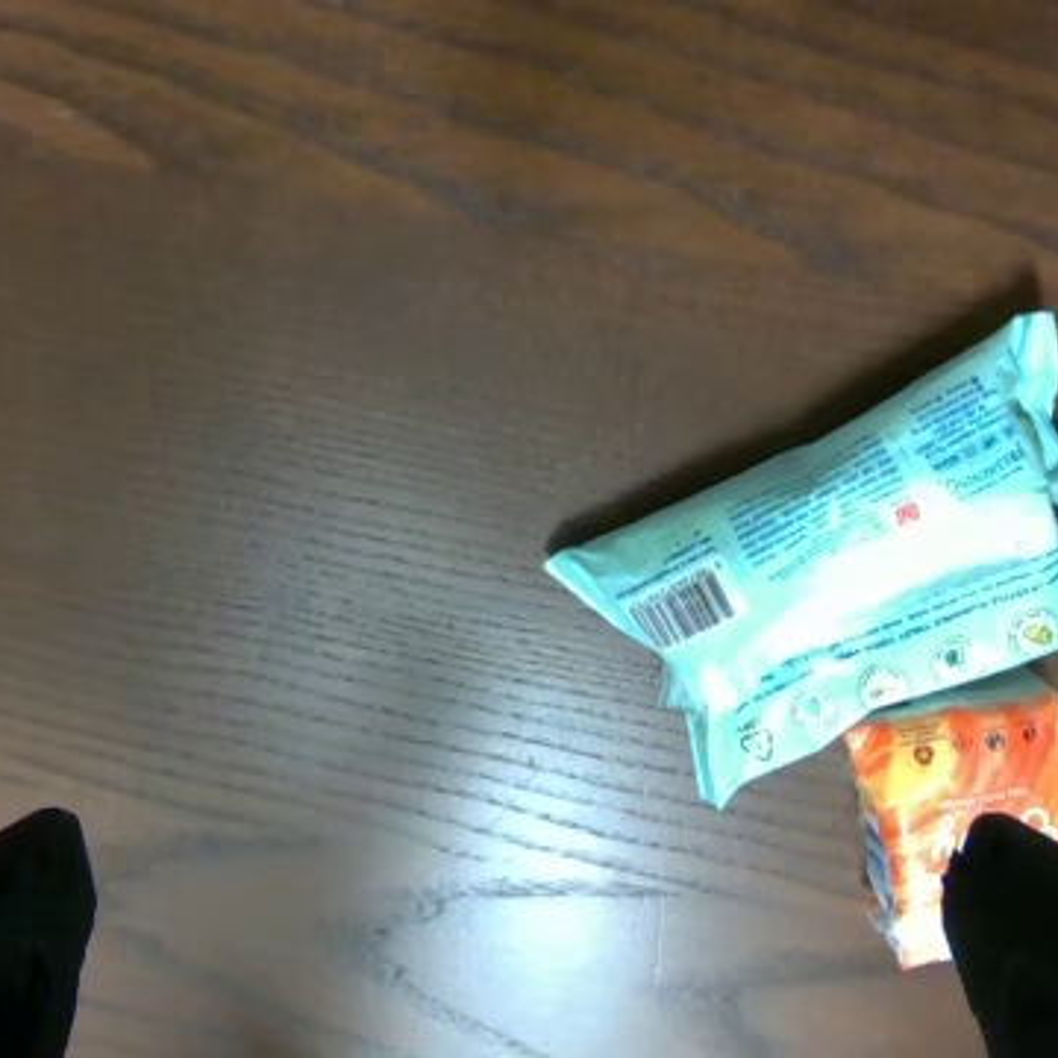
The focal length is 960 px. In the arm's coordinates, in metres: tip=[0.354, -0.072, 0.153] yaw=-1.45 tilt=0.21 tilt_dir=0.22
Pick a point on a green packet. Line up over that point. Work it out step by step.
Green packet: at (886, 568)
Spot straight below the gripper: (518, 503)
Offset right in the image ≈ 0.089 m
Offset up in the image ≈ -0.009 m
Image right, in the arm's axes = (cos(yaw), sin(yaw)) = (cos(-1.45), sin(-1.45)) = (0.121, -0.993)
Image up, in the arm's axes = (-sin(yaw), cos(yaw)) = (0.993, 0.121)
Move = offset right * image right + offset up * image up = 0.089 * (0.121, -0.993) + (-0.009) * (0.993, 0.121) = (0.002, -0.089) m
New position = tip + move = (0.354, -0.072) + (0.002, -0.089) = (0.356, -0.161) m
Distance to move = sqrt(0.002^2 + (-0.089)^2) = 0.089 m
Already lined up (within 0.02 m)? 0.089 >= 0.02, so no
